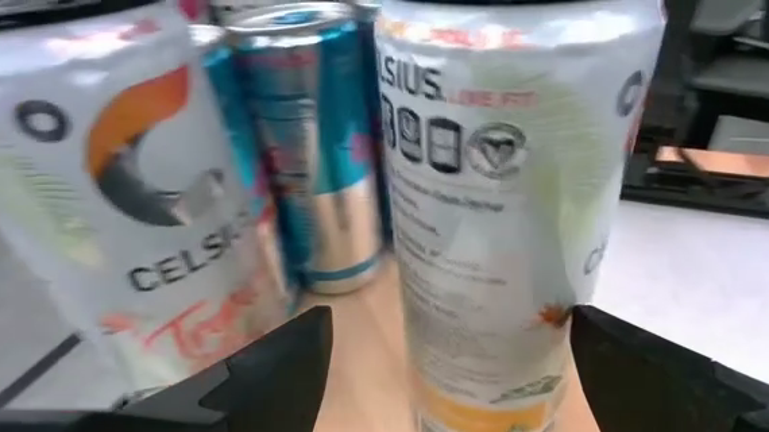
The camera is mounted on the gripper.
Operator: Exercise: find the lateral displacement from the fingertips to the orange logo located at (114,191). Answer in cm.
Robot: Estimate: 7.2 cm left.
